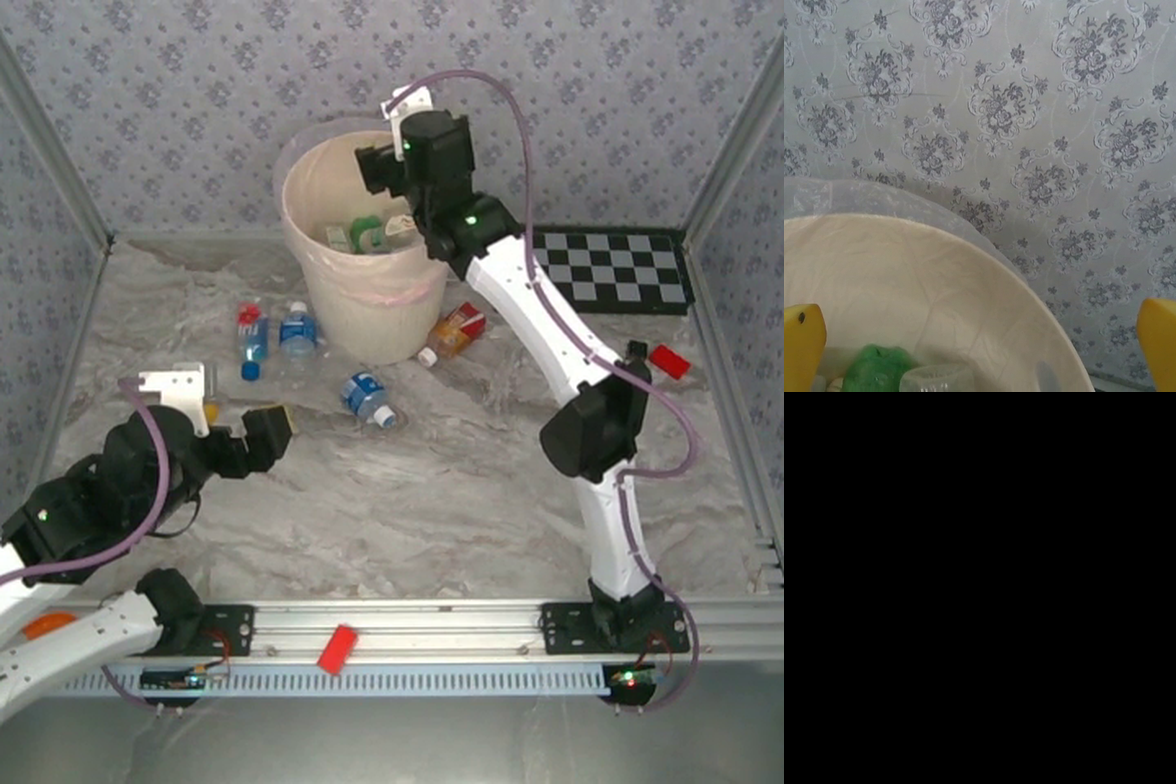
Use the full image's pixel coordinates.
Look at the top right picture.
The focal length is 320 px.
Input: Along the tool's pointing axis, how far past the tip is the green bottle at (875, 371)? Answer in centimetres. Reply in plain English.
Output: Looking down the gripper's axis, the fingertips are behind the green bottle at (875, 371) by 12.9 cm.
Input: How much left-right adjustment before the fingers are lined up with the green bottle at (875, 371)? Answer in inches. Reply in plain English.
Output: The TCP must translate sideways to align with the green bottle at (875, 371), by 3.8 in left.
